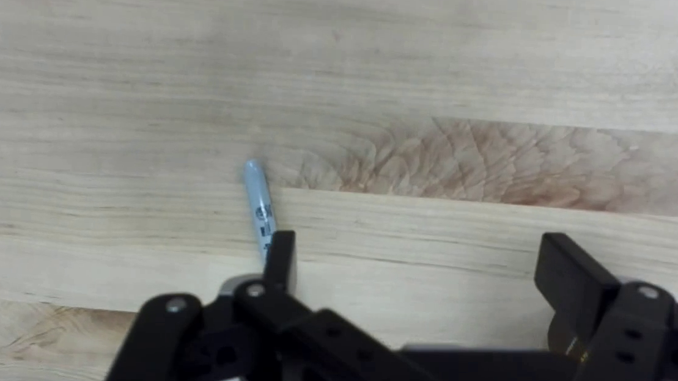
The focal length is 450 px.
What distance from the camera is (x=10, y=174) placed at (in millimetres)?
243

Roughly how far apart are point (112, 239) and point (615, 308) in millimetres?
243

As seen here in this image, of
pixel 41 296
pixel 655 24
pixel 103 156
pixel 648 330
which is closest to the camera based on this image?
pixel 648 330

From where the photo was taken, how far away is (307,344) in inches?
3.46

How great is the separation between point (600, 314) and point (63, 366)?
0.302 m

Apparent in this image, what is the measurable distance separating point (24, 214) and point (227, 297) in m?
0.198

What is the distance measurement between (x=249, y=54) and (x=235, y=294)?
0.470 feet

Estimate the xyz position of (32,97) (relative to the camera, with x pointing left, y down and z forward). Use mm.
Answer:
(158, -48, 230)

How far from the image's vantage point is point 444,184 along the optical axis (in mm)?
235

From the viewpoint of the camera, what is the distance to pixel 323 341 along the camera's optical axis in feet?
0.288

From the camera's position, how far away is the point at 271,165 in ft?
0.775

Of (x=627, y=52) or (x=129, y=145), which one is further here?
(x=129, y=145)

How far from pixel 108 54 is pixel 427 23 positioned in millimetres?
156

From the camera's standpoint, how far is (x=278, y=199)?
242mm

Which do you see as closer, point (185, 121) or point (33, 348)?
point (185, 121)

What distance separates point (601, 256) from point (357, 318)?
138 mm

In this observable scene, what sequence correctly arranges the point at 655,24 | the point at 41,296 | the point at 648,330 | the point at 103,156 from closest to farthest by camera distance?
the point at 648,330 → the point at 655,24 → the point at 103,156 → the point at 41,296

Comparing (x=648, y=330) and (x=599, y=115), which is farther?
(x=599, y=115)

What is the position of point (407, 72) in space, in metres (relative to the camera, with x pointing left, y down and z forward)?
(-0.033, -0.057, 0.220)

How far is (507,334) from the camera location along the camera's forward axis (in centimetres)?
26.0

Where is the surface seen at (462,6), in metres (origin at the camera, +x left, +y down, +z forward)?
(-0.057, -0.085, 0.211)

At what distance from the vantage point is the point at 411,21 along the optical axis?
0.213m

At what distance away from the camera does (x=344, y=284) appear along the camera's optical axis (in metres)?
0.255
